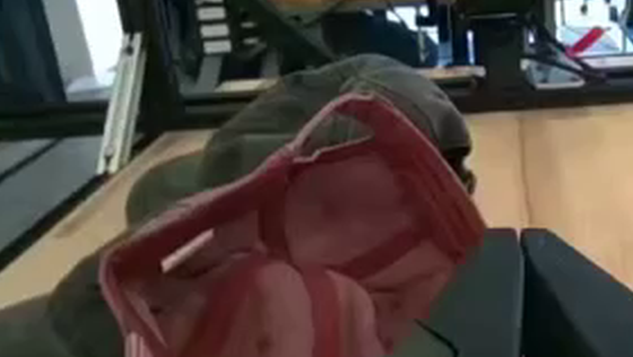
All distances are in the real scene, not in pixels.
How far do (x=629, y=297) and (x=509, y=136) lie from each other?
598 millimetres

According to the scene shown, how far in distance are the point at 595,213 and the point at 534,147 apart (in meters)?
0.14

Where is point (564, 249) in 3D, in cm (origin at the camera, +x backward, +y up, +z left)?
(-9.4, -1.0, -3.3)

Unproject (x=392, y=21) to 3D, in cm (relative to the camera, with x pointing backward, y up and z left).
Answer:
(-169.1, 36.5, -18.0)

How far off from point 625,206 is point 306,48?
38.8cm

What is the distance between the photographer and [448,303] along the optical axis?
79 millimetres

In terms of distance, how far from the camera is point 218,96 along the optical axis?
81.5 centimetres

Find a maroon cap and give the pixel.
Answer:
(306, 258)

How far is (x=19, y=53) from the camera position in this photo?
0.88 metres

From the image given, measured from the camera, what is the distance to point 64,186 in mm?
702

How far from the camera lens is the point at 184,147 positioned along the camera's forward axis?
75.2 centimetres

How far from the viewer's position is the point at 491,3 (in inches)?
27.05

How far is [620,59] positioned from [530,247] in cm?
74.5

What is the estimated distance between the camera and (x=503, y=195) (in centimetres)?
54.9

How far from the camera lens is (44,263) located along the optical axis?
0.56 m
